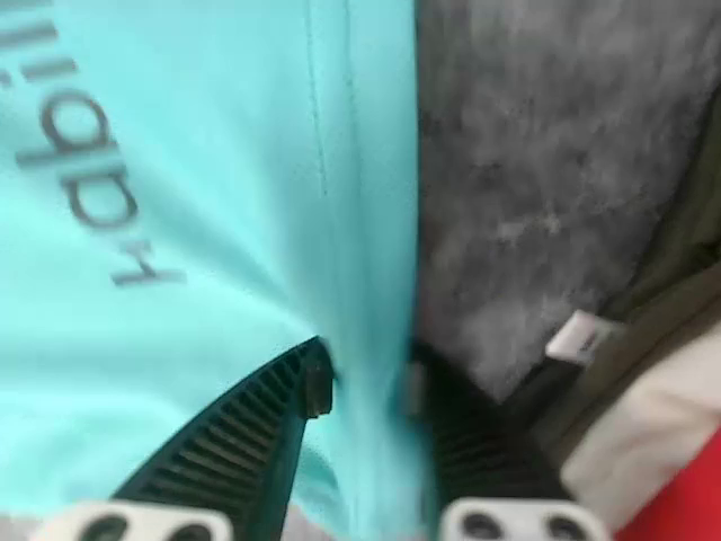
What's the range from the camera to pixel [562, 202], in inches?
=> About 4.4 inches.
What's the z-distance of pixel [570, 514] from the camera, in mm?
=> About 75 millimetres.
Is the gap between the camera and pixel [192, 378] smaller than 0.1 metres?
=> No.
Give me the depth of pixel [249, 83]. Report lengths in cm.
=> About 9.6 centimetres.
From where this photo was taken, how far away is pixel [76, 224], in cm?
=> About 11.5 centimetres.
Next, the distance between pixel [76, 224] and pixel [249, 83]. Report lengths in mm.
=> About 54 millimetres.
